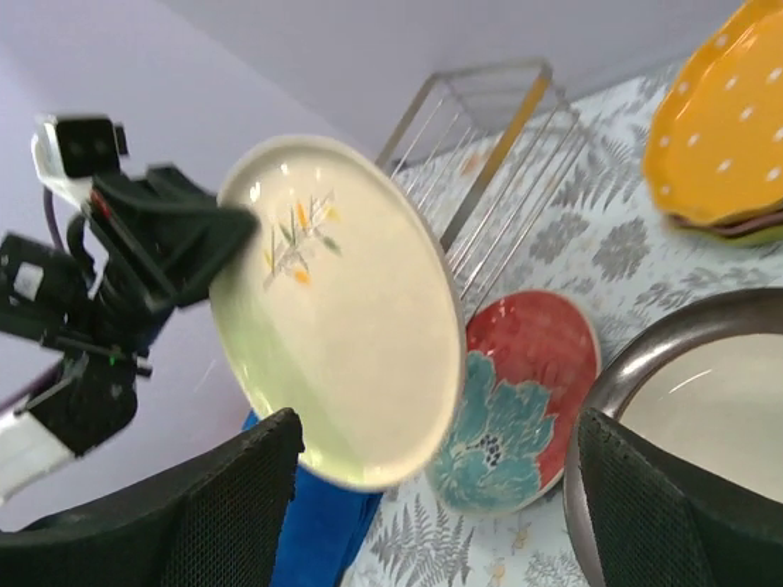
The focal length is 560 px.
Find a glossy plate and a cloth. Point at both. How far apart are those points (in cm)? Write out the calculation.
Glossy plate: at (337, 311), depth: about 32.8 cm
Cloth: at (327, 522), depth: about 61.8 cm
Difference across the image: about 22.7 cm
Depth difference = 61.8 - 32.8 = 29.0 cm
Distance = sqrt(difference across the image^2 + depth difference^2) = sqrt(22.7^2 + 29.0^2) = 36.8 cm
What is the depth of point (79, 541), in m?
0.061
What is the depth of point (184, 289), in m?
0.378
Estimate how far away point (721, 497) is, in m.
0.085
